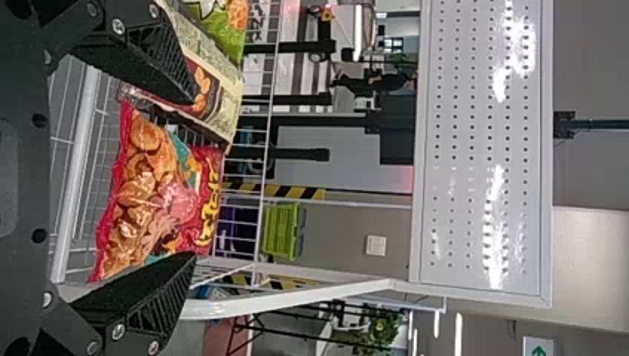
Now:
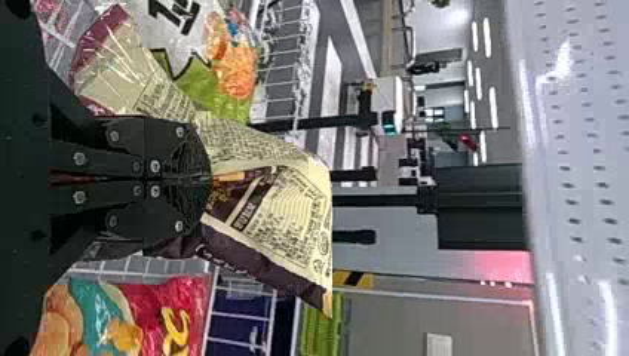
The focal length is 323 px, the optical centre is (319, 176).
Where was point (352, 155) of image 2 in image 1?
[310, 81]
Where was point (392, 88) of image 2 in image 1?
[352, 14]
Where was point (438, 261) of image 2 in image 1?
[379, 176]
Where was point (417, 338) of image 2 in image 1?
[359, 239]
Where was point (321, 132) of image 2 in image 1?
[279, 57]
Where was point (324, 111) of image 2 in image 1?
[282, 36]
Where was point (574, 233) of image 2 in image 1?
[434, 124]
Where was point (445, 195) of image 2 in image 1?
[387, 117]
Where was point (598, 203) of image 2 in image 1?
[448, 108]
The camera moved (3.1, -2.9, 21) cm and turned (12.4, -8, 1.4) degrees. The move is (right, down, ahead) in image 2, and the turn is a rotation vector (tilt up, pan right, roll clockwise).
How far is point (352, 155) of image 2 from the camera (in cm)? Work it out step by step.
Same point in image 1: (310, 81)
Lens distortion: small
With the camera's turn undone = (310, 81) rotated by (-12.4, 8, -1.4) degrees = (353, 153)
Parallax in y = 153 − 155 = -2 px, too small to triangulate
Depth by eye ≈ 468.3 cm
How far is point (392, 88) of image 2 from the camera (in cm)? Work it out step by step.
Same point in image 1: (352, 14)
Lens distortion: small
With the camera's turn undone = (352, 14) rotated by (-12.4, 8, -1.4) degrees = (391, 90)
Parallax in y = 90 − 88 = 2 px, too small to triangulate
Depth by eye ≈ 434.2 cm
